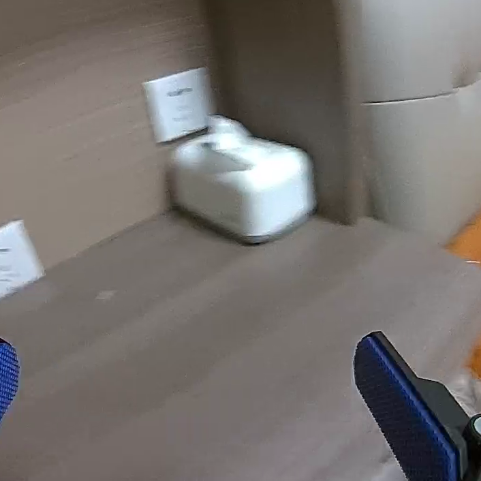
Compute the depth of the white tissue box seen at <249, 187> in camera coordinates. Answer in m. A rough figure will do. 0.45 metres
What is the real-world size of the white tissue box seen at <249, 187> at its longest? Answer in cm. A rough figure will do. 19 centimetres
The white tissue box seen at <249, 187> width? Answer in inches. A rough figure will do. 5 inches
